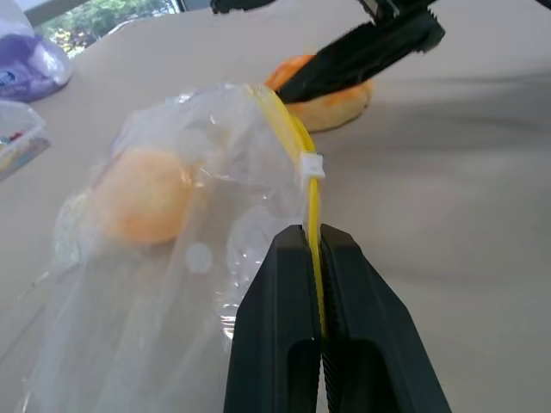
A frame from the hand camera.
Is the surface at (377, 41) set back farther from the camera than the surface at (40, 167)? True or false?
False.

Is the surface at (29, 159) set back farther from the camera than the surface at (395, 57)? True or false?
True.

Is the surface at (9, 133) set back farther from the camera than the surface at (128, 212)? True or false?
True.

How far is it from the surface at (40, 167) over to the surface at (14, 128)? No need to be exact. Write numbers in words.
Six centimetres.

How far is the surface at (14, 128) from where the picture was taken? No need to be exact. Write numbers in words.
Thirty-five centimetres.

